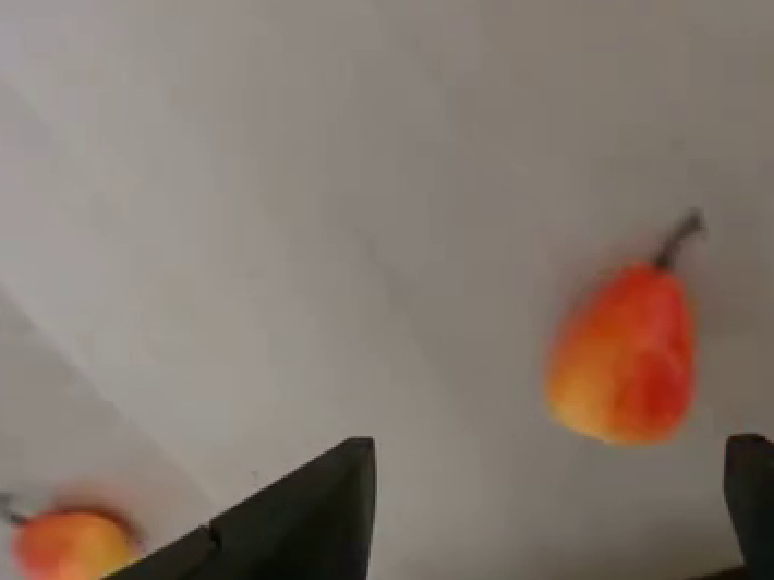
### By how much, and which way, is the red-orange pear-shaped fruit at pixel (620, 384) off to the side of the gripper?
Should be 1.5 centimeters to the right.

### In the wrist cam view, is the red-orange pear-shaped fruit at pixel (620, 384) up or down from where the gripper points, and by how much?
That's 0.3 centimeters up, gripper frame.

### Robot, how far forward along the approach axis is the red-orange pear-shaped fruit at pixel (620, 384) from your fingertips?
Estimated 2.3 centimeters.

